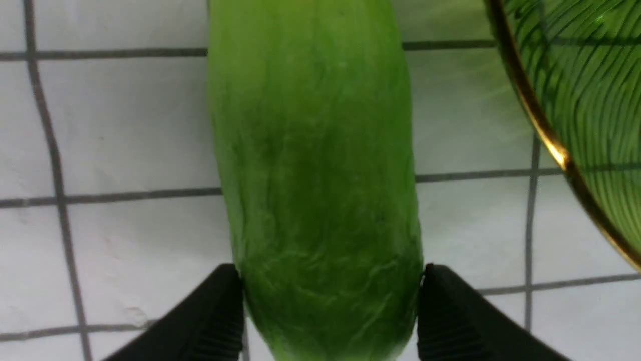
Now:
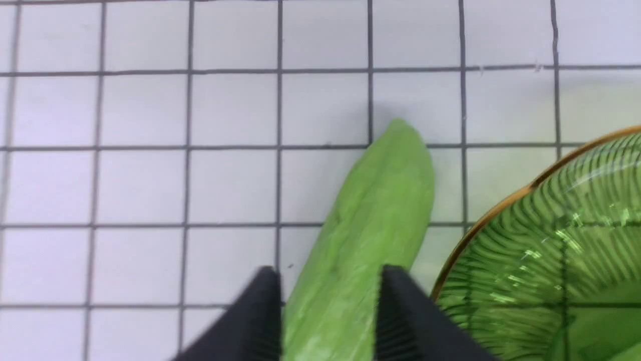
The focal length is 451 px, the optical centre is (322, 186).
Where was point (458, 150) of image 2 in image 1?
out of view
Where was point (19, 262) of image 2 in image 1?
out of view
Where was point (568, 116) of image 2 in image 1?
out of view
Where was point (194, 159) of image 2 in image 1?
out of view
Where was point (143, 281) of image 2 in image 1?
out of view
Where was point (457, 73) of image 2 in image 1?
out of view
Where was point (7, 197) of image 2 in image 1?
out of view
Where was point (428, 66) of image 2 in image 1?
out of view
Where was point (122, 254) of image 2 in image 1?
out of view
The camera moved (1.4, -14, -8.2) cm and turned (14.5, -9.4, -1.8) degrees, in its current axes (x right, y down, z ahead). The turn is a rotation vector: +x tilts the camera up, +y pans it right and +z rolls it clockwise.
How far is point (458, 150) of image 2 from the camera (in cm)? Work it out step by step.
Same point in image 1: out of view, so can't triangulate
Depth by eye ≈ 23.0 cm
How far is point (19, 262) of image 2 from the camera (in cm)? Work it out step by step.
Same point in image 1: out of view, so can't triangulate
Depth by eye ≈ 23.0 cm
